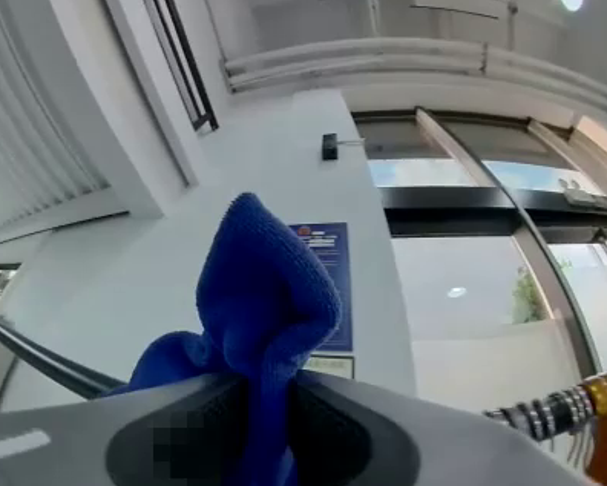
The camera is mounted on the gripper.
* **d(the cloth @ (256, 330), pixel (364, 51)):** 3.17 m.
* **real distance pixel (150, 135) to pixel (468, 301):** 1.69 m.
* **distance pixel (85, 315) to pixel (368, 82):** 3.23 m.
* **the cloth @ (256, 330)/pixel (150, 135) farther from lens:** Pixel (150, 135).
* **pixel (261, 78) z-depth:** 2.44 m.
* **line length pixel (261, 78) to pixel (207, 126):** 1.12 m.
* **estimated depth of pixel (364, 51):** 2.23 m.
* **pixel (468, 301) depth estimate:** 0.93 m.
